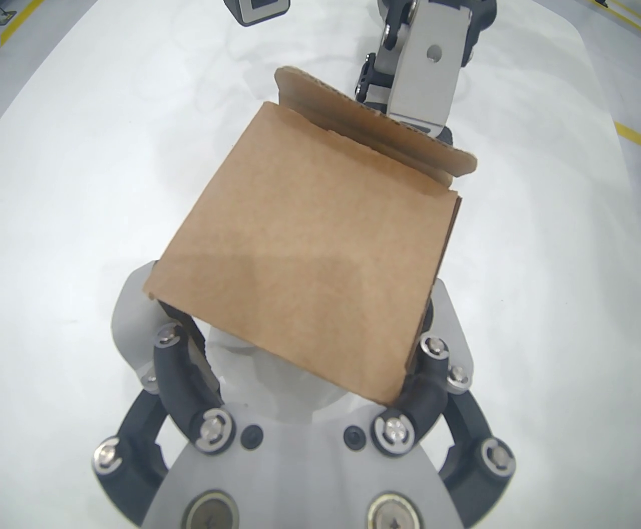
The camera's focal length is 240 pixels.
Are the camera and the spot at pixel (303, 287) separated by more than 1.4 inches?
yep
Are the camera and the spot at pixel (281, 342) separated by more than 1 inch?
yep
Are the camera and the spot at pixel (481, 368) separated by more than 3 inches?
yep
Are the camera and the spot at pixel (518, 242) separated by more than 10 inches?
nope
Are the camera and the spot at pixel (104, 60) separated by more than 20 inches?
nope
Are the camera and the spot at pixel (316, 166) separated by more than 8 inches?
nope
